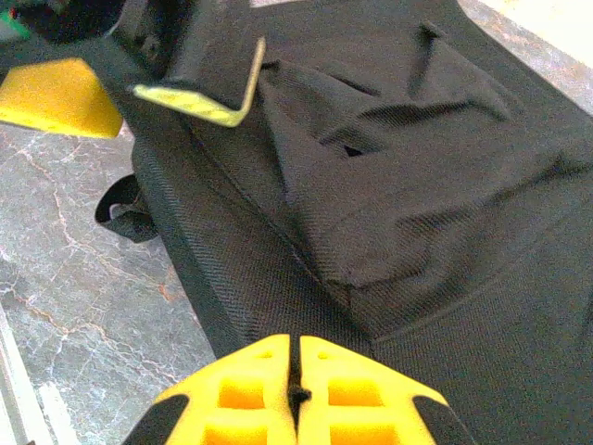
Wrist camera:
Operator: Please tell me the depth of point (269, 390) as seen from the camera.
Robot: Its depth is about 2.7 in.
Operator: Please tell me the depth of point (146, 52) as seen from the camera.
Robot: Its depth is about 3.9 in.
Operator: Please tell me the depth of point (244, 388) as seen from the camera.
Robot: Its depth is about 2.8 in.
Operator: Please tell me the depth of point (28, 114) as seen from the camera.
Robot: Its depth is about 6.3 in.
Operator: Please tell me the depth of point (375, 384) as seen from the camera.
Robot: Its depth is about 2.7 in.
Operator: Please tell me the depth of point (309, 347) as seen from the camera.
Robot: Its depth is about 3.3 in.
